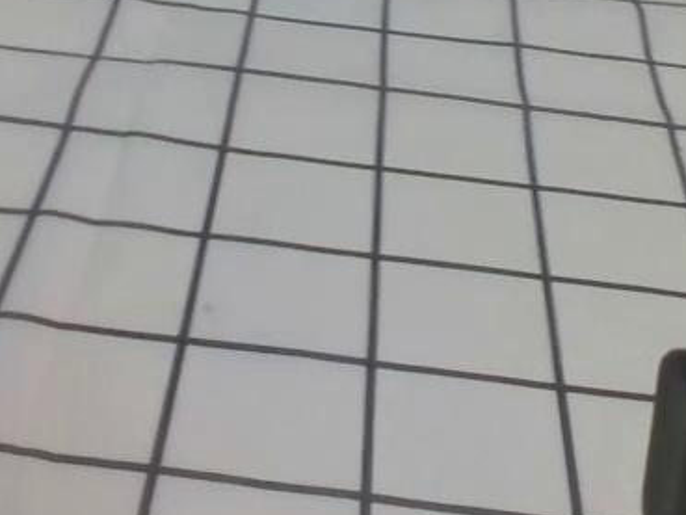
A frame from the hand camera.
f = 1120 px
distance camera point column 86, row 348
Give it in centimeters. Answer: 27.6 cm.
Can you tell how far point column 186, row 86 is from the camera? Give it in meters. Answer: 0.358 m.
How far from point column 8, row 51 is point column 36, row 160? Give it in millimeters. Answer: 57 mm.
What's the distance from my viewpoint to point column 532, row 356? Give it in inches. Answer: 11.5 in.
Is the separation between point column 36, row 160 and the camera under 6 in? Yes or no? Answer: No.
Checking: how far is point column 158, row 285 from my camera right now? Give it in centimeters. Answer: 29.4 cm.
